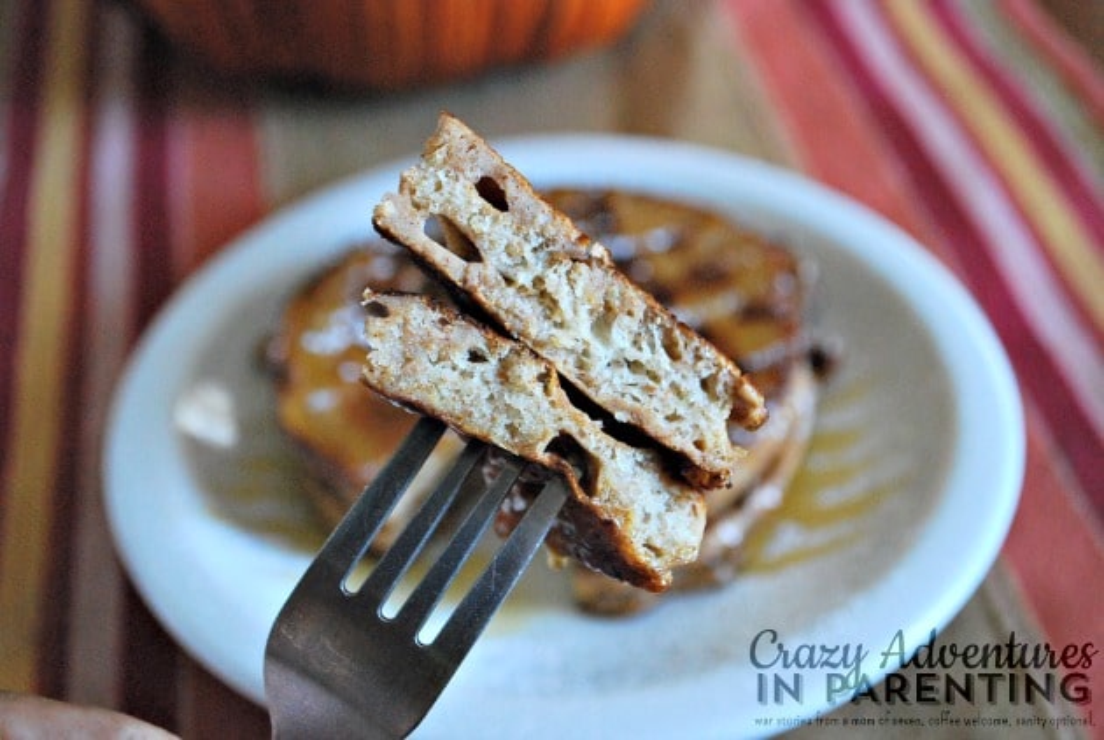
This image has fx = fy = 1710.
- wondering how long the toasted bread slice at (570,300) is
Answer in a sentence.
- Judging from the image, the toasted bread slice at (570,300) is about 2.7 inches long.
- If I drew a straight line from the fork tine at (500,574) to the toasted bread slice at (570,300), how long would it be? Answer in a sentence.
- A string stretched from the fork tine at (500,574) to the toasted bread slice at (570,300) would measure 1.8 inches.
- Checking: how far is the fork tine at (500,574) from my camera right now? Answer in a sentence.
- Measured from the camera, the fork tine at (500,574) is 10.5 inches away.
- the depth at the toasted bread slice at (570,300)? Answer in a sentence.
- In this image, the depth of the toasted bread slice at (570,300) is roughly 10.7 inches.
